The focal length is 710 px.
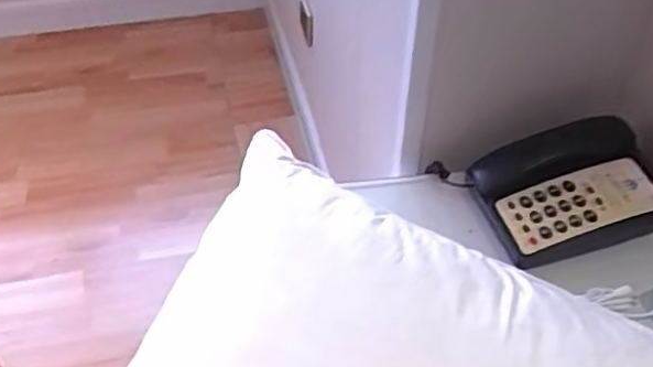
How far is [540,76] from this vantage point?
109.0 cm

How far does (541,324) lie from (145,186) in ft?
4.390

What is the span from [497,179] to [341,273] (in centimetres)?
31.1

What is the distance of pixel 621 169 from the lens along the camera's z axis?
2.762 feet

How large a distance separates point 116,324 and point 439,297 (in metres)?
1.023

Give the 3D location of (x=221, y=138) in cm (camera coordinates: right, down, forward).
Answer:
(-26.1, -11.3, 178.9)

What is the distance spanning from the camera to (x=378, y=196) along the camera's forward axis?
90.3 centimetres

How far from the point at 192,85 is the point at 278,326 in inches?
59.93

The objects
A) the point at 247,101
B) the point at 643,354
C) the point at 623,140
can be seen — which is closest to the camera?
the point at 643,354

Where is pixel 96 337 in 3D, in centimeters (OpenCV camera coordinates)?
(-46.1, 30.9, 143.4)

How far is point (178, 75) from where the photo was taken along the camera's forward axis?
2057 mm

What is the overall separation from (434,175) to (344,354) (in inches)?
14.81

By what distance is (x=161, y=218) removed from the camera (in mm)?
1595

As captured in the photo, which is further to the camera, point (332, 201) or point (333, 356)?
point (332, 201)

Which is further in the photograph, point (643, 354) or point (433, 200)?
point (433, 200)

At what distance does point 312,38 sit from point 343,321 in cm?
128.2

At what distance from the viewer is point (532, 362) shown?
0.541 meters

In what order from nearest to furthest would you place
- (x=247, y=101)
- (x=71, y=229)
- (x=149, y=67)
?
(x=71, y=229), (x=247, y=101), (x=149, y=67)

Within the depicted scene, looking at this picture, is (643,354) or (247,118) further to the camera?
(247,118)

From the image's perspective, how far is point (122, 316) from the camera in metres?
1.456

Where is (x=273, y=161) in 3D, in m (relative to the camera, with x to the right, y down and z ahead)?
(-0.056, -0.023, 0.753)

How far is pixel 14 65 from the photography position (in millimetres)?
2214

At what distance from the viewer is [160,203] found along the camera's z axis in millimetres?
1630
